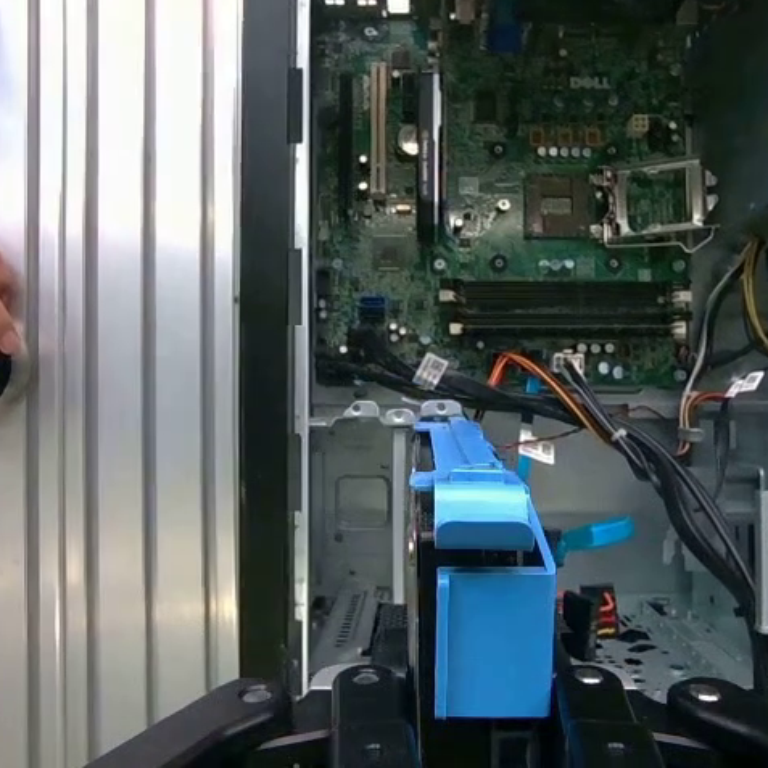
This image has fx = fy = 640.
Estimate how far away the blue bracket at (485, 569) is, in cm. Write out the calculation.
Real size ≈ 2.1 cm
Edge pixels: (436, 574), (555, 562)
Size in pixels = sqrt((555 - 436)^2 + (574 - 562)^2) = 120 px
Depth = focal length * real size / size in pixels = 640 * 2.1 / 120 = 11.2 cm
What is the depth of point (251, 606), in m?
0.254
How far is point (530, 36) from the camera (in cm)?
41.9
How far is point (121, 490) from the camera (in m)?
0.429
